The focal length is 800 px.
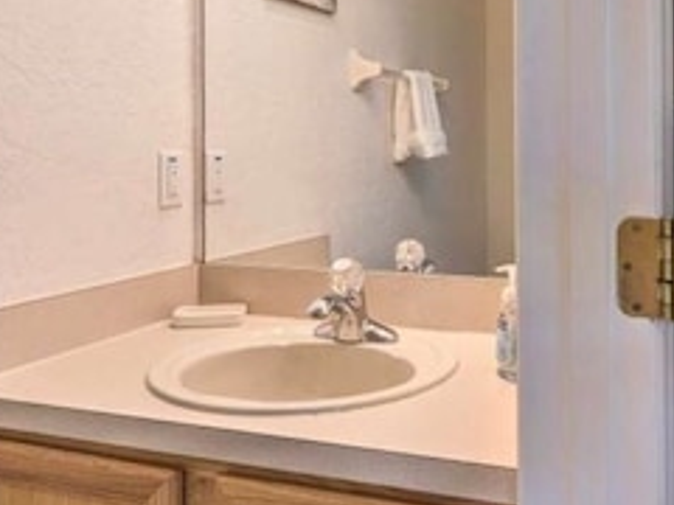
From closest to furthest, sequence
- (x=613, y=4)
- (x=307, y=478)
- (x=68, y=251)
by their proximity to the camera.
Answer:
(x=613, y=4)
(x=307, y=478)
(x=68, y=251)

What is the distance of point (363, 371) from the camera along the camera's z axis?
1400 mm

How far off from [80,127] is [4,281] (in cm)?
29

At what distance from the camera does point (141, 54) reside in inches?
61.8

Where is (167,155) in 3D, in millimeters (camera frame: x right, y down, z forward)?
(-327, -201, 1649)

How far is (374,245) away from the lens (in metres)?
1.65

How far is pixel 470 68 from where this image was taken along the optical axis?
1533mm

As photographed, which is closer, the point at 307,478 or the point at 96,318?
the point at 307,478

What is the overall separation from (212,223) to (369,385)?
0.55 metres

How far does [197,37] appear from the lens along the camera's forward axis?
168cm

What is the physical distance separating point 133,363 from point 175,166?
46cm

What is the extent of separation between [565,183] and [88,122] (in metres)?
1.03

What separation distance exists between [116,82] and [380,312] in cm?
65

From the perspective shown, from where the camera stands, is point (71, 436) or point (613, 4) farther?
point (71, 436)

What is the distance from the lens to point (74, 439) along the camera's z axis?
3.80 feet

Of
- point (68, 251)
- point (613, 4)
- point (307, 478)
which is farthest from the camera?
point (68, 251)

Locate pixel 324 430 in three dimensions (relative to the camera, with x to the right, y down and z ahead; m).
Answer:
(-0.01, 0.21, 1.01)

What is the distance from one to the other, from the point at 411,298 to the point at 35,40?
0.79m

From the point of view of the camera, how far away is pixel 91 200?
1.49 metres

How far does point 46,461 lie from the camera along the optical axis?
1180mm

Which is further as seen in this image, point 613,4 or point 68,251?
point 68,251

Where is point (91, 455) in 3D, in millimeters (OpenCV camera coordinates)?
(-309, 256, 1150)

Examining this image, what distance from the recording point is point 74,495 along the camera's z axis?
1.15 metres
